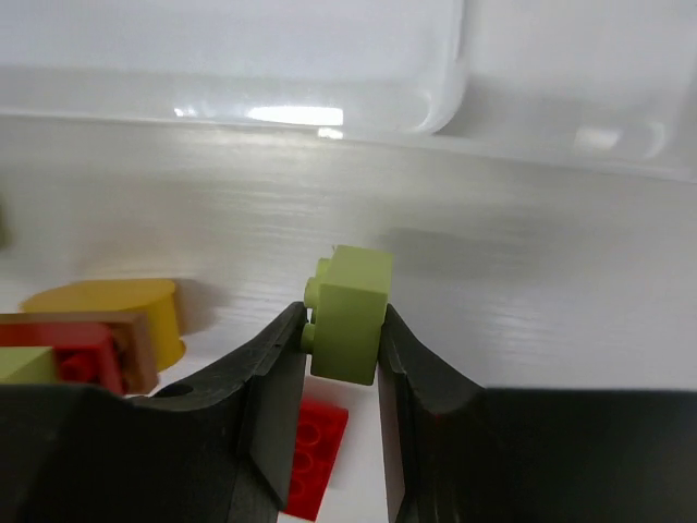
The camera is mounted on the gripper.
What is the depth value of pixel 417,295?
18.9cm, roughly.
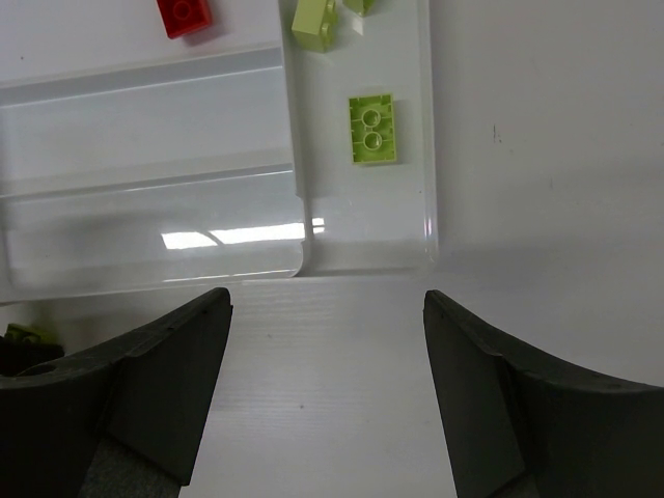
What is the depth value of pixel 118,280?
33.1cm, roughly.
